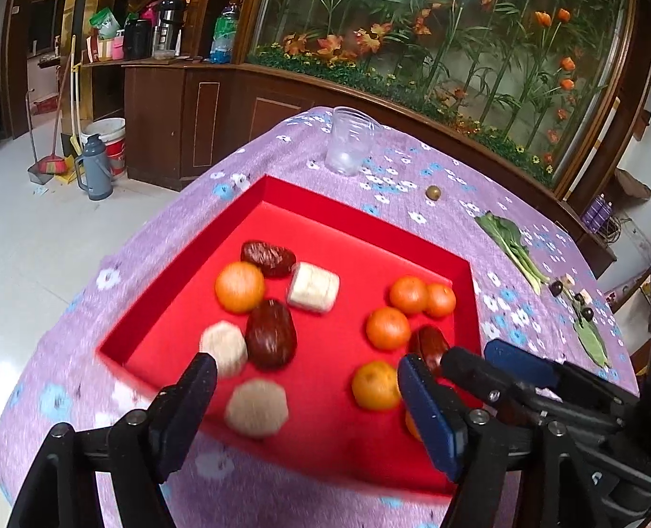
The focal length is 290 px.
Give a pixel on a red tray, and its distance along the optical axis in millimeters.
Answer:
(290, 195), 293 millimeters

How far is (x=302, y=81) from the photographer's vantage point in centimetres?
112.0

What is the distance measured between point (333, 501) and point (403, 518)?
0.049 meters

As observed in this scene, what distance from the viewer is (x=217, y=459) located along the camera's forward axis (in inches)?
4.95

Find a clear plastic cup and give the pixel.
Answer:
(351, 141)

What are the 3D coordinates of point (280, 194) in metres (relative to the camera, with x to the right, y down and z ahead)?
(-0.046, -0.072, 0.294)

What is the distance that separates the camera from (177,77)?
1022 millimetres

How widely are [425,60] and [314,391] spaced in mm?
1414

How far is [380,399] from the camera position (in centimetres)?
15.9

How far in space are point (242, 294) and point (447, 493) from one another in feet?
0.643

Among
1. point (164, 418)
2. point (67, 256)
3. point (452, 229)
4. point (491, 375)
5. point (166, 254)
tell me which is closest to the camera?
point (164, 418)

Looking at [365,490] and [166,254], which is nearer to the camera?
[365,490]

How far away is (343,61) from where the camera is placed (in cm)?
109.9

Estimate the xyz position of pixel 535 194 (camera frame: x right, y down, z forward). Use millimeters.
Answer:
(1098, -373, 1213)

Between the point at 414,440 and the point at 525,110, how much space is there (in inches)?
62.73

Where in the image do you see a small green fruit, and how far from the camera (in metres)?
[434,191], 0.440 metres

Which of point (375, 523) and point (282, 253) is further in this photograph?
point (282, 253)

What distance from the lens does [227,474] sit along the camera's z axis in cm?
12.1

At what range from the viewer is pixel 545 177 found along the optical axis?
119.2 cm

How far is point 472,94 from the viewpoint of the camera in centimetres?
110.0

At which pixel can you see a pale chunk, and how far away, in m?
[256,407], 0.134 m
